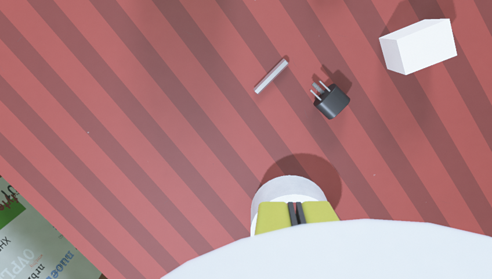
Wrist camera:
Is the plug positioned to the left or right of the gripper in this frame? Relative to the gripper, the plug is on the right.
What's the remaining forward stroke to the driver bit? Depth-wise, along the approach, the driver bit lies in front of the fingers by 11.1 inches.
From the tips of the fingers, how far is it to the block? The gap from the gripper tips to the block is around 11.1 inches.
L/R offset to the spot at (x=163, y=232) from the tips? Relative to the jaws, the side-to-side position of the spot at (x=163, y=232) is 4.9 inches left.
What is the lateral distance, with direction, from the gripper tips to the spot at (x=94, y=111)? The off-center distance of the spot at (x=94, y=111) from the gripper centerline is 7.5 inches left.
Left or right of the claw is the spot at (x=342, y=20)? With respect to the fingers, the spot at (x=342, y=20) is located on the right.
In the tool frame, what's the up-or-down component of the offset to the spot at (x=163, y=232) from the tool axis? The gripper-frame vertical offset from the gripper line to the spot at (x=163, y=232) comes out to 7.9 inches down.
